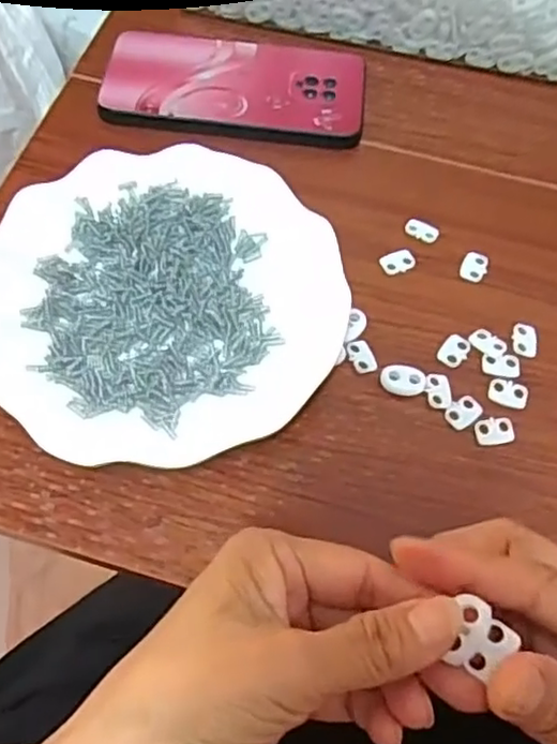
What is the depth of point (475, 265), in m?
0.386
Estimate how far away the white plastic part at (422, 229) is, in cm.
39.9
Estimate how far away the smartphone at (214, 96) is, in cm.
44.7
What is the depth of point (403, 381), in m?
0.346
